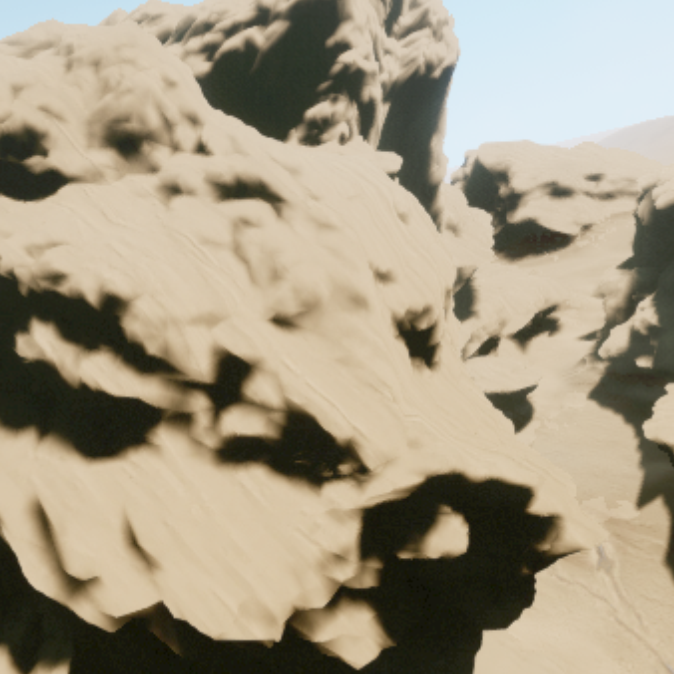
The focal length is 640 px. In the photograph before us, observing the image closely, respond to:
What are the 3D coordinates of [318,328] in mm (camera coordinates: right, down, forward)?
(-682, -457, 29507)

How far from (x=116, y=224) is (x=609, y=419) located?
153ft

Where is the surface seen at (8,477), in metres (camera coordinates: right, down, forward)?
(-12.18, 5.28, 26.70)

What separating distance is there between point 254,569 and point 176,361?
913 cm

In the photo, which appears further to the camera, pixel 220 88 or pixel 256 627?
pixel 220 88

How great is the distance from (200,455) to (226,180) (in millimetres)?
14392

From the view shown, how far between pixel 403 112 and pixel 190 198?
31.0 meters

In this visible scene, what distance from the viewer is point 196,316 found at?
94.8 ft

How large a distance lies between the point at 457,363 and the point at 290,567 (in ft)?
54.0

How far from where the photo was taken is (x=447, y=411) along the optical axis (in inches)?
1286

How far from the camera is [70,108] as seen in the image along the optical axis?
36.8 metres

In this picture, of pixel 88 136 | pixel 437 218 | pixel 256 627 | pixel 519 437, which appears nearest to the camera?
pixel 256 627

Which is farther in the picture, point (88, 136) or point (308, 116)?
point (308, 116)

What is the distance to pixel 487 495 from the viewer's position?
24668 millimetres

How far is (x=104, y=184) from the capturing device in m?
35.4

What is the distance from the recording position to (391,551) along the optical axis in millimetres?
24930

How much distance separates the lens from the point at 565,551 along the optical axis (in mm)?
25108

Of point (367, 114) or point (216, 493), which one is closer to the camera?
point (216, 493)

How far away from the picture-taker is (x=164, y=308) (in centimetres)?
2860

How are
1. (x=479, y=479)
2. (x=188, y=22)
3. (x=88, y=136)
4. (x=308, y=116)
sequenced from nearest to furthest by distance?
(x=479, y=479) → (x=88, y=136) → (x=308, y=116) → (x=188, y=22)

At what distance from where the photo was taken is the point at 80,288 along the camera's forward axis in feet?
96.1

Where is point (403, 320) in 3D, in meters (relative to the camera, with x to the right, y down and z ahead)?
(3.65, -0.93, 33.26)

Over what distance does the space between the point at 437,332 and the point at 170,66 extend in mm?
21522
